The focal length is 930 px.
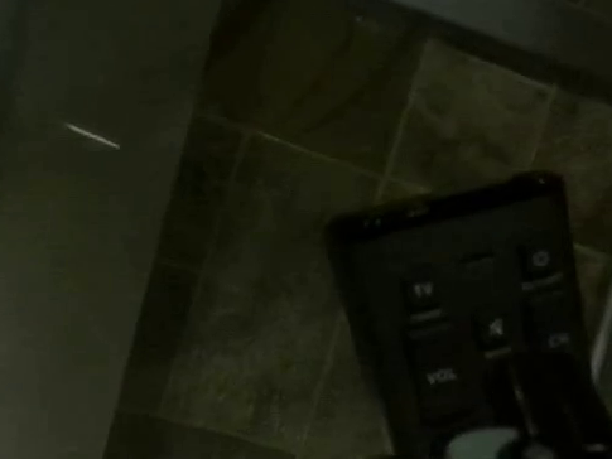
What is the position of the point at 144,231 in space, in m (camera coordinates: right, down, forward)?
(-0.036, 0.001, 0.212)

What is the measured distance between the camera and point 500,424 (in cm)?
15.1

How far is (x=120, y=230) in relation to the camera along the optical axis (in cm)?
21.1

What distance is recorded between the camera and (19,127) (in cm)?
20.5

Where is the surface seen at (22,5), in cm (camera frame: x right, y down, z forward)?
(-5.9, -4.6, 20.4)

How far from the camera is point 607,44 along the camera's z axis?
23.7 cm

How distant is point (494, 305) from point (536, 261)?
0.042 ft

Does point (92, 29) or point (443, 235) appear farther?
point (92, 29)

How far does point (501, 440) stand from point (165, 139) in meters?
0.110

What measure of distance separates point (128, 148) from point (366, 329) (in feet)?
0.230

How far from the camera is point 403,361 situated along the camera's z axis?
182 millimetres

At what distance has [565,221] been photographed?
0.618 feet

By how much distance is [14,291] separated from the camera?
206 mm

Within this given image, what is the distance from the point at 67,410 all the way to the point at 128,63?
0.078 metres

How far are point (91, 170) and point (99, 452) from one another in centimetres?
6.4

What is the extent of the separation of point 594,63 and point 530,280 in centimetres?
7.9

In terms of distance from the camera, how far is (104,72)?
0.685ft

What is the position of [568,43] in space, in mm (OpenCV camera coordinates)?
(67, -47, 235)

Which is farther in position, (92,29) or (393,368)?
(92,29)

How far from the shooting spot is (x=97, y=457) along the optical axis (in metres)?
0.212
